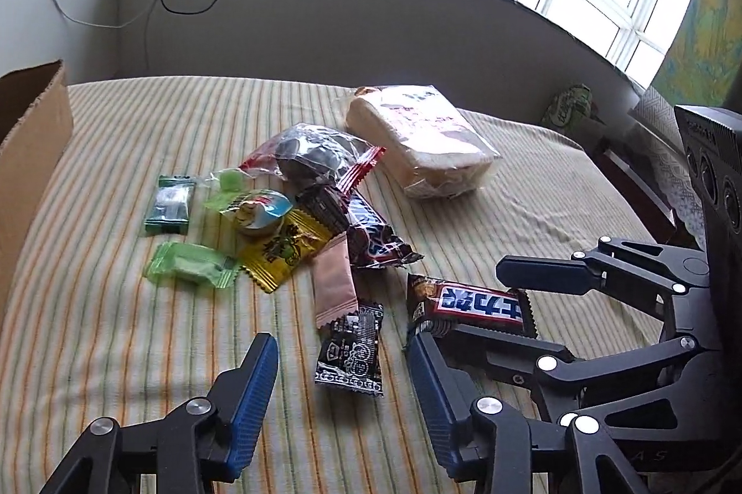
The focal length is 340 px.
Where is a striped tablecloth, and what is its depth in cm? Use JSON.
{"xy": [91, 322], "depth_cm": 11.8}
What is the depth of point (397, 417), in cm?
12.8
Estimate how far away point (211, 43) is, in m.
0.549
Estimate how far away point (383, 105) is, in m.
0.242
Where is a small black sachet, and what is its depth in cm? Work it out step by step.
Pixel: (353, 353)
Edge pixels: (321, 349), (378, 350)
Apparent size = √((378 - 321)² + (350 - 349)²) = 57 px
Physical size ≈ 2.4 cm
Distance from the camera = focal length × physical size / apparent size = 340 × 2.4 / 57 = 14.3 cm
